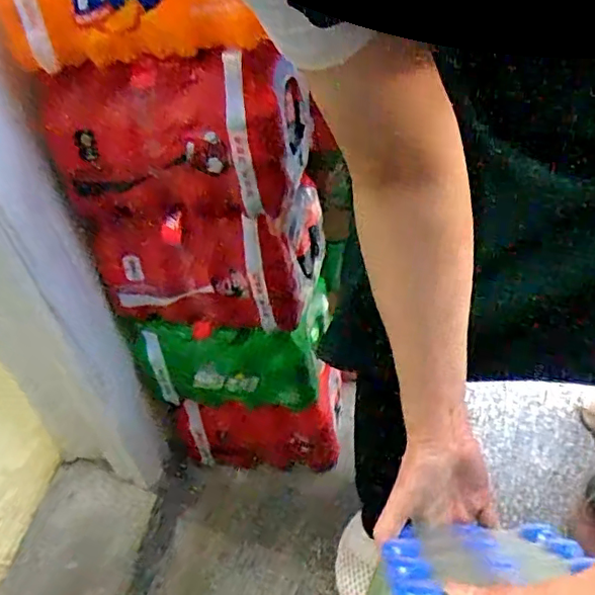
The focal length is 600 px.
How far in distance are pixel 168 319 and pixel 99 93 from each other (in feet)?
0.972

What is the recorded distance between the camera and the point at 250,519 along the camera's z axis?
36.25 inches

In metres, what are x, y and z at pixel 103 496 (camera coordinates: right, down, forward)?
(-0.300, 0.308, 0.931)

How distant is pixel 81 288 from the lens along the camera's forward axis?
72.9 centimetres

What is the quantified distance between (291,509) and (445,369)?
0.513 meters

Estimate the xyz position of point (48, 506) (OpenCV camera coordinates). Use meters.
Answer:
(-0.389, 0.326, 0.937)

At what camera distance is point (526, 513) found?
0.873 m

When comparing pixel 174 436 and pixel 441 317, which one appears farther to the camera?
pixel 174 436

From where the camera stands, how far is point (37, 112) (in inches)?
24.74

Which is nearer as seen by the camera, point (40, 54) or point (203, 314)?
point (40, 54)

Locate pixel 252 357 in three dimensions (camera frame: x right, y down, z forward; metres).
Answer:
(-0.059, 0.079, 0.790)

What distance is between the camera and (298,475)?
954mm

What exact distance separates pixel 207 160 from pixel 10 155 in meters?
0.209

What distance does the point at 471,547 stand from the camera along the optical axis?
49.7 cm

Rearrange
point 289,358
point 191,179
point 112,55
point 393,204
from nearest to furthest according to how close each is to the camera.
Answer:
point 393,204, point 112,55, point 191,179, point 289,358

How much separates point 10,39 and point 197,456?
63.6 centimetres

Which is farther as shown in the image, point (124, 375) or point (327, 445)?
point (327, 445)

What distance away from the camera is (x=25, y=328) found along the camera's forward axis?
763 mm

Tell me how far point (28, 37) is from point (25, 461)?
73.5cm

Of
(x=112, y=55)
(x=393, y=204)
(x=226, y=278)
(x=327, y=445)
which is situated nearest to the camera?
(x=393, y=204)

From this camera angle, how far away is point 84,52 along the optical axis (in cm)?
54.7

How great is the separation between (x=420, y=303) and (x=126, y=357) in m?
0.478

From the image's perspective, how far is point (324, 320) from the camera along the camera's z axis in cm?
90.0
